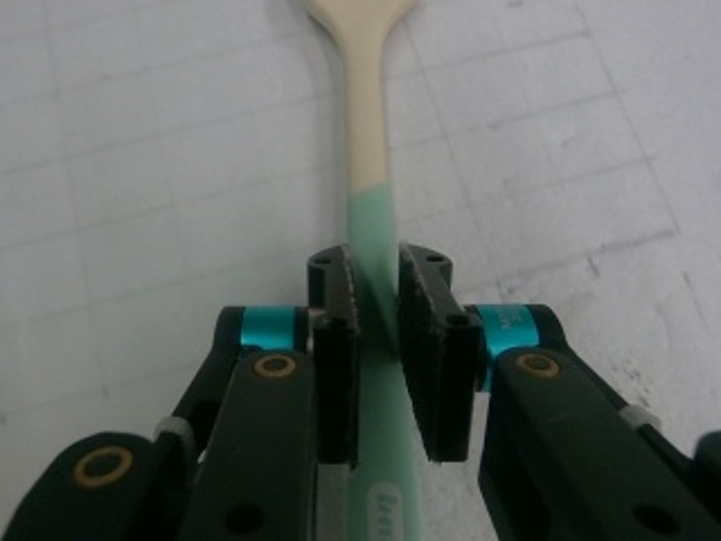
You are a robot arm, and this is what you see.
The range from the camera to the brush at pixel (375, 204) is 10.4 centimeters.
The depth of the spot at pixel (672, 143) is 13.2 centimeters.
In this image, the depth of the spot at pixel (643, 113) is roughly 13.4 centimeters.
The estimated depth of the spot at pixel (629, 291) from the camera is 12.3 centimeters.
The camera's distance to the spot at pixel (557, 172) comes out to 12.8 centimeters.
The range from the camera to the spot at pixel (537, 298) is 12.1 centimeters.
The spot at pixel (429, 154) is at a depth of 12.7 centimeters.
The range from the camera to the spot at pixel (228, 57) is 13.0 centimeters.
